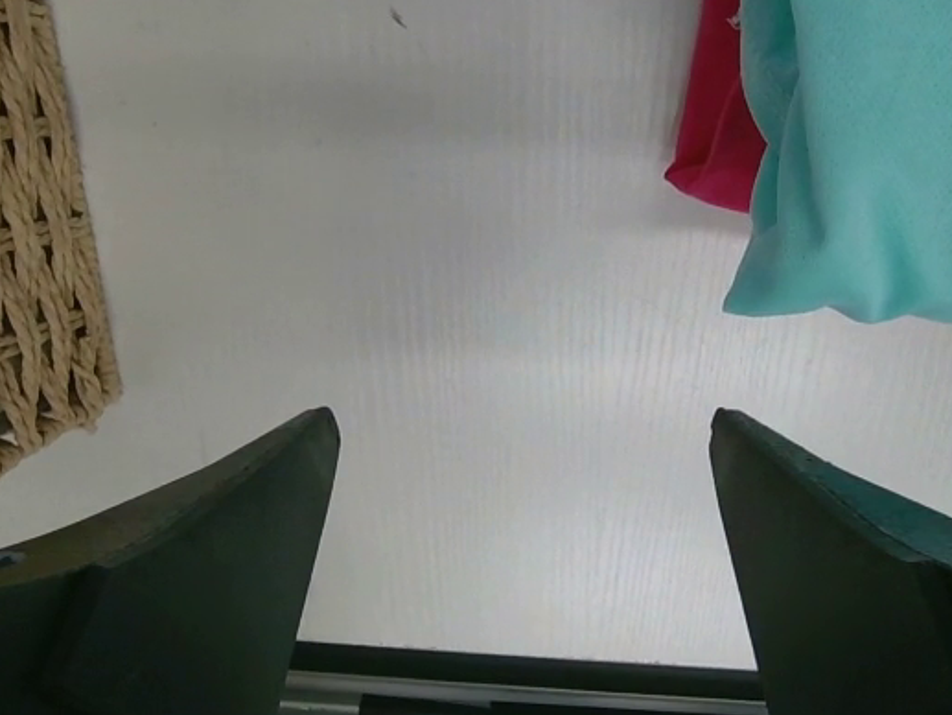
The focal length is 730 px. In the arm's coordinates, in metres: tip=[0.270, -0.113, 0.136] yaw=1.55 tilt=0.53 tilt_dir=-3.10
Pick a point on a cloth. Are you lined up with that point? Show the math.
Cloth: at (719, 144)
Going straight down, the gripper lands at: (538, 268)
Gap right in the picture ≈ 0.055 m
Gap up in the picture ≈ 0.049 m
Picture right, in the arm's axes = (cos(yaw), sin(yaw)) = (cos(1.55), sin(1.55)) = (0.021, 1.000)
Picture up, in the arm's axes = (-sin(yaw), cos(yaw)) = (-1.000, 0.021)
Move = gap right × picture right + gap up × picture up = 0.055 × (0.021, 1.000) + 0.049 × (-1.000, 0.021) = (-0.048, 0.056) m
New position = tip + move = (0.270, -0.113) + (-0.048, 0.056) = (0.222, -0.057) m
Distance to move = √((-0.048)² + 0.056²) = 0.074 m
Lined up (within 0.02 m)? 0.074 ≥ 0.02, so no
